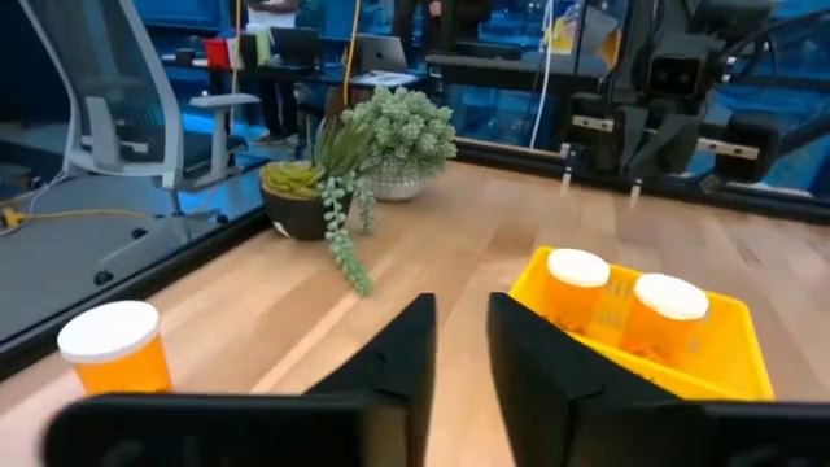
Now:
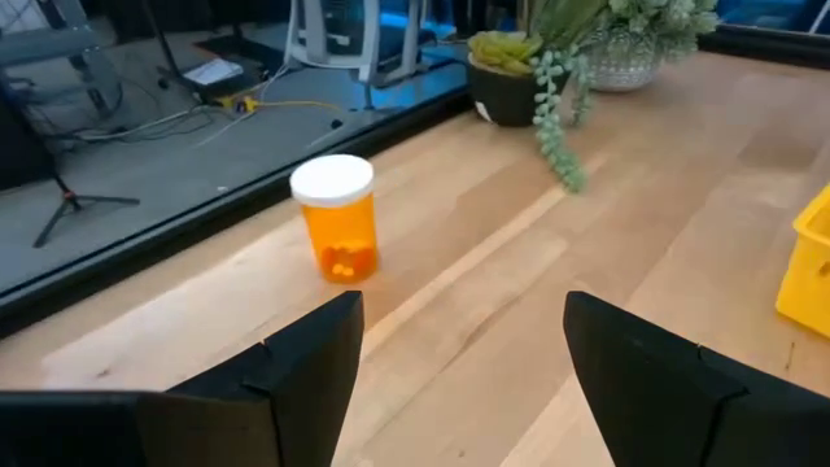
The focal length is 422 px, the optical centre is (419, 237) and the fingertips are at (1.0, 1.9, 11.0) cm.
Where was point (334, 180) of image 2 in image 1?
[110, 332]
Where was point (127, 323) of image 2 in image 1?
out of view
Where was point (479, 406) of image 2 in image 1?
out of view
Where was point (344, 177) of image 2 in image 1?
[123, 326]
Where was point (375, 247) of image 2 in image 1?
[169, 383]
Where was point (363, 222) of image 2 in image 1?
[150, 365]
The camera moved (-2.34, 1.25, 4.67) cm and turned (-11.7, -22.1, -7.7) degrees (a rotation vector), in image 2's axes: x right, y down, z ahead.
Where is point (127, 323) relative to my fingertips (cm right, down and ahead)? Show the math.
In image 1: out of view, so can't triangulate
Depth ~ 23.1 cm
Right of the camera ~ -16.2 cm
Down from the camera ~ 4.8 cm
Offset = (right, down, depth) - fingertips = (-16.2, 4.8, 23.1) - (1.0, 1.9, 11.0) = (-17.2, 2.9, 12.1) cm
Is that point where the fingertips would close? no
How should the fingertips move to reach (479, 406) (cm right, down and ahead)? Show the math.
In image 1: out of view, so can't triangulate
Depth ~ 18.8 cm
Right of the camera = (x - centre x) * depth / focal length = (479 - 419) * 18.8 / 422 = 2.7 cm
Down from the camera = (y - centre y) * depth / focal length = (406 - 237) * 18.8 / 422 = 7.5 cm
Offset = (right, down, depth) - fingertips = (2.7, 7.5, 18.8) - (1.0, 1.9, 11.0) = (1.7, 5.6, 7.8) cm
Is that point where the fingertips would close? no
